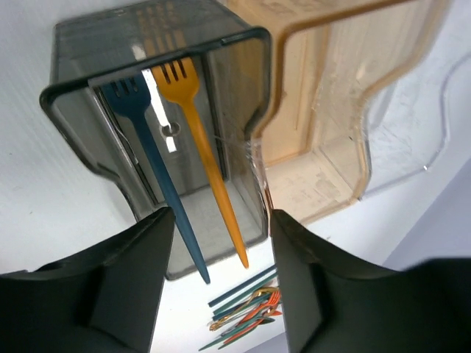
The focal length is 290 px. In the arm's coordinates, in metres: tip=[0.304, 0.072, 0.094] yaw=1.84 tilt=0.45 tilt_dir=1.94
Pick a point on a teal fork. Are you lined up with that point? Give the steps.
Teal fork: at (151, 147)
Where the gripper would land: (177, 133)
Gap right in the picture ≈ -0.021 m
Gap up in the picture ≈ 0.016 m (as if seen from straight overhead; perspective puts the point's pixel below the landing spot)
Picture right, in the arm's axes = (cos(yaw), sin(yaw)) = (cos(1.84), sin(1.84)) = (-0.266, 0.964)
Picture up, in the arm's axes = (-sin(yaw), cos(yaw)) = (-0.964, -0.266)
Move = gap right × picture right + gap up × picture up = -0.021 × (-0.266, 0.964) + 0.016 × (-0.964, -0.266) = (-0.010, -0.025) m
Goal = tip + move = (0.304, 0.072) + (-0.010, -0.025) = (0.294, 0.047) m
Distance to move = √((-0.010)² + (-0.025)²) = 0.027 m
Lined up (within 0.02 m)? 0.027 ≥ 0.02, so no
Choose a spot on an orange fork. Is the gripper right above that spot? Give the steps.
Orange fork: at (202, 147)
Where the gripper would land: (177, 133)
Gap right in the picture ≈ 0.007 m
Gap up in the picture ≈ 0.010 m (as if seen from straight overhead; perspective puts the point's pixel below the landing spot)
Picture right, in the arm's axes = (cos(yaw), sin(yaw)) = (cos(1.84), sin(1.84)) = (-0.266, 0.964)
Picture up, in the arm's axes = (-sin(yaw), cos(yaw)) = (-0.964, -0.266)
Move = gap right × picture right + gap up × picture up = 0.007 × (-0.266, 0.964) + 0.010 × (-0.964, -0.266) = (-0.012, 0.004) m
Goal = tip + move = (0.304, 0.072) + (-0.012, 0.004) = (0.292, 0.076) m
Distance to move = √((-0.012)² + 0.004²) = 0.013 m
Lined up (within 0.02 m)? 0.013 < 0.02, so yes
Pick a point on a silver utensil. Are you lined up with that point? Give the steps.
Silver utensil: at (159, 110)
Where the gripper would land: (177, 133)
Gap right in the picture ≈ -0.009 m
Gap up in the picture ≈ 0.020 m
Picture right, in the arm's axes = (cos(yaw), sin(yaw)) = (cos(1.84), sin(1.84)) = (-0.266, 0.964)
Picture up, in the arm's axes = (-sin(yaw), cos(yaw)) = (-0.964, -0.266)
Move = gap right × picture right + gap up × picture up = -0.009 × (-0.266, 0.964) + 0.020 × (-0.964, -0.266) = (-0.017, -0.014) m
Goal = tip + move = (0.304, 0.072) + (-0.017, -0.014) = (0.287, 0.058) m
Distance to move = √((-0.017)² + (-0.014)²) = 0.022 m
Lined up (within 0.02 m)? 0.022 ≥ 0.02, so no
